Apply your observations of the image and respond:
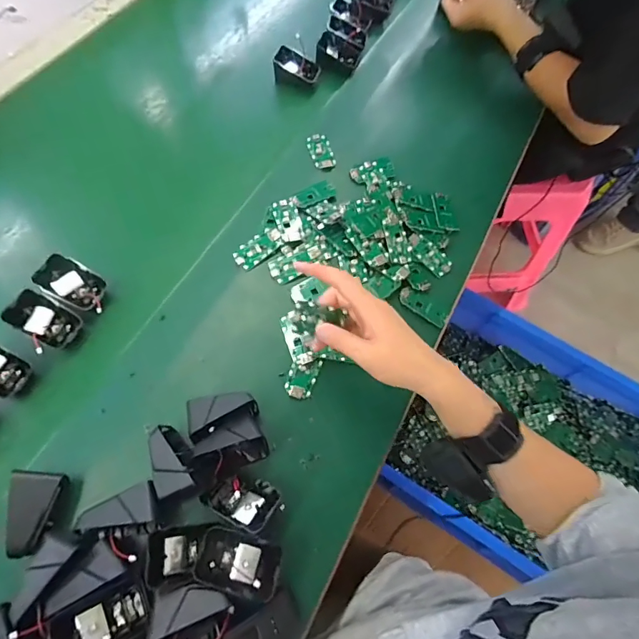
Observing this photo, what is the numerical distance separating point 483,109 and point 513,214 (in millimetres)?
365

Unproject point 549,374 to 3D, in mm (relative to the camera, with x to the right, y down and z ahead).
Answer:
(452, 109, 841)

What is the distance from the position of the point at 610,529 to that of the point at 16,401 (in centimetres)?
55.4

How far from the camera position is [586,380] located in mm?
813

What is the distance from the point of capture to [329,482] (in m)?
0.431

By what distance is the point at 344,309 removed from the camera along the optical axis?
0.421 m

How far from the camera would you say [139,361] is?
1.583 ft

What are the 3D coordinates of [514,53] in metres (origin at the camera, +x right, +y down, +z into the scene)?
(0.305, -0.417, 0.670)

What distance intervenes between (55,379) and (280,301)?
25.5cm

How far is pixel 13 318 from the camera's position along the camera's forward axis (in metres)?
0.444

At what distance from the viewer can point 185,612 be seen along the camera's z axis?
34.6 centimetres

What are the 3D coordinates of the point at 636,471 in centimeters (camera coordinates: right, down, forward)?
(56.6, 27.1, 76.4)

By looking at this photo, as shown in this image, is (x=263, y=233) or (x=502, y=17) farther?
(x=502, y=17)

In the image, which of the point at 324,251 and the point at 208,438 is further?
the point at 324,251

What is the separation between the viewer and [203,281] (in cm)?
50.9

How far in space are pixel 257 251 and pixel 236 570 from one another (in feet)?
1.106

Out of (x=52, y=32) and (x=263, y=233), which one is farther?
(x=52, y=32)

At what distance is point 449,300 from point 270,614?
1.256 ft

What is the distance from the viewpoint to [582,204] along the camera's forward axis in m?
1.016

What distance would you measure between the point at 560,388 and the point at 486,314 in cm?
20.4

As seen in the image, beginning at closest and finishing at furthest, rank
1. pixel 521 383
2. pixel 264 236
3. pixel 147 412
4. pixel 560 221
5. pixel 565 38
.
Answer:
pixel 147 412
pixel 264 236
pixel 565 38
pixel 521 383
pixel 560 221

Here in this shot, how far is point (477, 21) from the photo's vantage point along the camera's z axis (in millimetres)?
681

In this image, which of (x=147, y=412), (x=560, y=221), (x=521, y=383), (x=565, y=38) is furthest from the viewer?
(x=560, y=221)
